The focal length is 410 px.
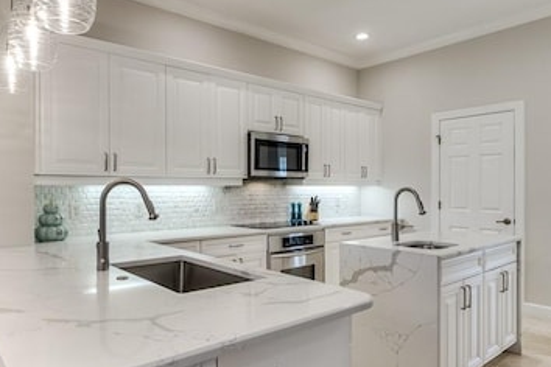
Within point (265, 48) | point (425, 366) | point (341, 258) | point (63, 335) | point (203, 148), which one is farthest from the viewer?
point (265, 48)

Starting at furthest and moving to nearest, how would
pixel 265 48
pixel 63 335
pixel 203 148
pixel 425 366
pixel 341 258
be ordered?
pixel 265 48 > pixel 203 148 > pixel 341 258 > pixel 425 366 > pixel 63 335

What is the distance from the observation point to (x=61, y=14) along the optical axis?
1570 mm

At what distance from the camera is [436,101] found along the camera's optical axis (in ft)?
16.1

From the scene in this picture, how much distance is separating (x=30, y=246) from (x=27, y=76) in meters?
1.08

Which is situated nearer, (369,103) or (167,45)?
(167,45)

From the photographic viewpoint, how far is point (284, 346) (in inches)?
47.7

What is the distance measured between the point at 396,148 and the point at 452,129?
0.77 meters

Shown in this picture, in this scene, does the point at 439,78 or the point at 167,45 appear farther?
the point at 439,78

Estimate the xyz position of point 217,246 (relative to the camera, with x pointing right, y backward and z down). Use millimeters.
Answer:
(-494, -3451, 532)

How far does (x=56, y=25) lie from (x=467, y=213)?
4294 mm

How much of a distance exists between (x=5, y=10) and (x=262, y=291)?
2523 mm

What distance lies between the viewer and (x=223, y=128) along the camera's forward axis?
391cm

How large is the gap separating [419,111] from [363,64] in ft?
3.61

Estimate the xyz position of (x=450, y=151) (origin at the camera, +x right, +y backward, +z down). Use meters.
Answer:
(1.96, -4.74, -0.35)

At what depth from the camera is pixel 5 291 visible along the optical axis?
1436 mm

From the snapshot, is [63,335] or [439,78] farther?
[439,78]

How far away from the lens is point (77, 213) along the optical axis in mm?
3282

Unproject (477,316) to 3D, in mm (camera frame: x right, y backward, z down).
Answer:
(1294, -2702, 860)

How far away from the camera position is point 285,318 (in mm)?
1155

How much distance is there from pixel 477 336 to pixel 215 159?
8.20ft

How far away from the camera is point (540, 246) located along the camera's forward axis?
4047 millimetres

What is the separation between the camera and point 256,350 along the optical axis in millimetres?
1148
